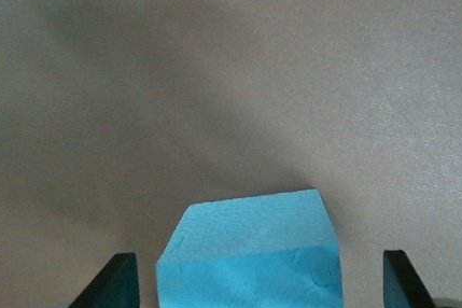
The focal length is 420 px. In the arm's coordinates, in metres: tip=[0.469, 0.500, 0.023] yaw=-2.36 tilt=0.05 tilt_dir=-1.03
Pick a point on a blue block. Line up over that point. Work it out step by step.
Blue block: pixel (252, 276)
Where the gripper would land: (261, 256)
Gap right in the picture ≈ -0.001 m
Gap up in the picture ≈ 0.007 m (measured in the arm's xy plane; from this camera angle, the point appears below the landing spot)
Picture right, in the arm's axes = (cos(yaw), sin(yaw)) = (cos(-2.36), sin(-2.36)) = (-0.710, -0.704)
Picture up, in the arm's axes = (-sin(yaw), cos(yaw)) = (0.704, -0.710)
Move = gap right × picture right + gap up × picture up = -0.001 × (-0.710, -0.704) + 0.007 × (0.704, -0.710) = (0.006, -0.004) m
Goal = tip + move = (0.469, 0.500) + (0.006, -0.004) = (0.475, 0.496) m
Distance to move = √(0.006² + (-0.004)²) = 0.007 m
Already lined up (within 0.02 m)? 0.007 < 0.02, so yes
